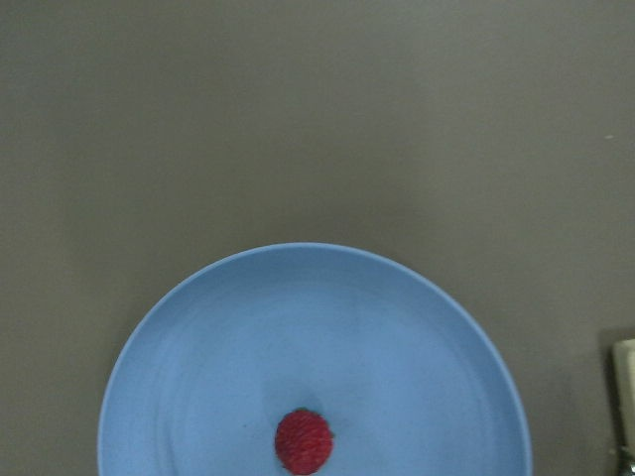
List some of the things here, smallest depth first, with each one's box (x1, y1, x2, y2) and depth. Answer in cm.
- red raspberry: [275, 409, 333, 476]; 24.7 cm
- blue plate: [98, 243, 531, 476]; 24.8 cm

